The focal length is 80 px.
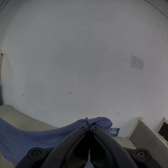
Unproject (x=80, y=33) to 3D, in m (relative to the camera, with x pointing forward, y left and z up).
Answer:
(0.701, 0.046, 0.538)

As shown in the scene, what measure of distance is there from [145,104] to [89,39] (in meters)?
1.068

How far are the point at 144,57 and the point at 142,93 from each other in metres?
0.456

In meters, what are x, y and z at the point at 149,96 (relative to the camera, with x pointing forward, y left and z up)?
(0.753, -0.863, -0.153)

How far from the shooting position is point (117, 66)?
28.78 inches

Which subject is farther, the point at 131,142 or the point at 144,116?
the point at 144,116

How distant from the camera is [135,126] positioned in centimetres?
74.9

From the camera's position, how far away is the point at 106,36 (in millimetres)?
694

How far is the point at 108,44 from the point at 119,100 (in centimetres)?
63.3

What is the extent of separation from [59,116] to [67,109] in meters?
0.137

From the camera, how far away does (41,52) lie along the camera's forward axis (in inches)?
29.18

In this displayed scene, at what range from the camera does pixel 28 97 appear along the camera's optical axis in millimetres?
809

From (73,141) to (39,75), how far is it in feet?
2.905

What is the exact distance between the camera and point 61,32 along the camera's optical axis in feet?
2.317

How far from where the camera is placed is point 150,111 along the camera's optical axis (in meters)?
0.774

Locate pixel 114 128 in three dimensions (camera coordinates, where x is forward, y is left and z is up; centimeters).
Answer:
(82.0, -39.0, -58.4)

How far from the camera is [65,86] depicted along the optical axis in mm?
776

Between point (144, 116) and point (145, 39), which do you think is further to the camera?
point (144, 116)

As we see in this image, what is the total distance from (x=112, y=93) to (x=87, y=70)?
1.173 ft

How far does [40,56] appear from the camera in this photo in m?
0.747
